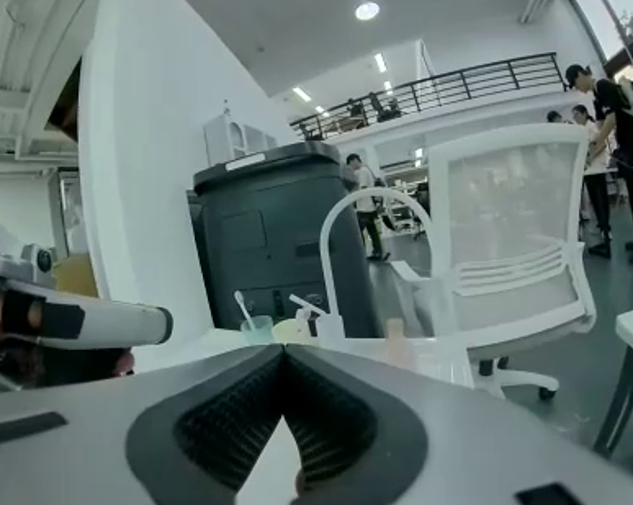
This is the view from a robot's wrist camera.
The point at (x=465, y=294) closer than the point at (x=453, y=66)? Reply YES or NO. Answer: YES
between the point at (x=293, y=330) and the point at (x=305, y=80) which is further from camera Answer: point at (x=305, y=80)
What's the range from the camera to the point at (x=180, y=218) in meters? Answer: 0.727
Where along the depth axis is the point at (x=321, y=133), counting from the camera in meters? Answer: 5.689
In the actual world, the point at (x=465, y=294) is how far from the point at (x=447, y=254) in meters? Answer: 0.121
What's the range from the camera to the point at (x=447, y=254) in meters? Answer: 0.579
